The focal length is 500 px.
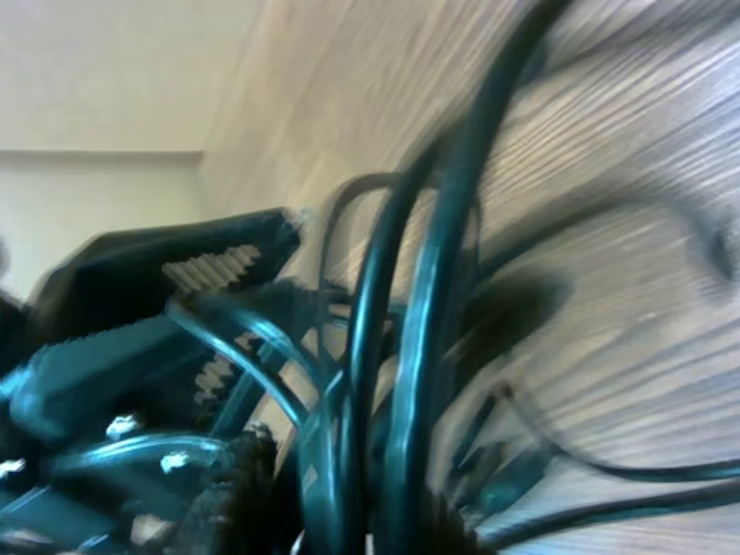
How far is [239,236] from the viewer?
18.0cm

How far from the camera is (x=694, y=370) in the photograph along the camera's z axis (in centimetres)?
28.8

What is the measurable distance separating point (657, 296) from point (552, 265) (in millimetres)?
69

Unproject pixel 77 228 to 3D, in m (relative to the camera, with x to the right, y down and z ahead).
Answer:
(-0.529, -0.088, 0.861)

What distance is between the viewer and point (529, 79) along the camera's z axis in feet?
1.128

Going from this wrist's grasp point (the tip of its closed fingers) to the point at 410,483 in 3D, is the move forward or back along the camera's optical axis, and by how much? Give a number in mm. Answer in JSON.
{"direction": "back", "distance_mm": 22}

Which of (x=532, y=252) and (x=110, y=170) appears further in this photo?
(x=110, y=170)

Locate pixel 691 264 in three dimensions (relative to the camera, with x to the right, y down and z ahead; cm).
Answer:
(17.1, -0.7, 28.1)

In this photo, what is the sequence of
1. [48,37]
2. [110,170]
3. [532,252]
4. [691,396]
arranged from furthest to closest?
1. [110,170]
2. [48,37]
3. [532,252]
4. [691,396]

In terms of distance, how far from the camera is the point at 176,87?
2.506ft

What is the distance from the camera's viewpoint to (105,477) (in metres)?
0.137

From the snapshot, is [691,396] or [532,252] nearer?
[691,396]

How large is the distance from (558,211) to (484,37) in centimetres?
14.0

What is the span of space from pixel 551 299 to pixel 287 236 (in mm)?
234

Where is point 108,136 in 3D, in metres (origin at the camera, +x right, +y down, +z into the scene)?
(-0.457, -0.247, 0.835)

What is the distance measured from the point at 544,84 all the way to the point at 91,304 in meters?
0.303

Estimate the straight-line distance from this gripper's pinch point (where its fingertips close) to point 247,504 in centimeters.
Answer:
3.2

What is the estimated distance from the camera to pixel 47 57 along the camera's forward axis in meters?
0.637

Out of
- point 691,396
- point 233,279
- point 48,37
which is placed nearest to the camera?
point 233,279

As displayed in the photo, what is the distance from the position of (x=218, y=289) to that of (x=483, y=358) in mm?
276

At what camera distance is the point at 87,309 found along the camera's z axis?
0.539ft

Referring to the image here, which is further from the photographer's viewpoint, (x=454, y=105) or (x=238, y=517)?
(x=454, y=105)

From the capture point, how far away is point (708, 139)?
10.48 inches

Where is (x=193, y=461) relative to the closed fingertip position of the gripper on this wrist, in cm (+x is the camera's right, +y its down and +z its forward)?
(-4.4, 2.0, 5.0)

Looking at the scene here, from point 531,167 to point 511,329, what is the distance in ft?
0.395

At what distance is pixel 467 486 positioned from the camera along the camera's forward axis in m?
0.411

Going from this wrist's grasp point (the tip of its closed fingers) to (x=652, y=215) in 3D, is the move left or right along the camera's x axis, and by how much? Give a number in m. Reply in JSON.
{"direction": "right", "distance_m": 0.167}
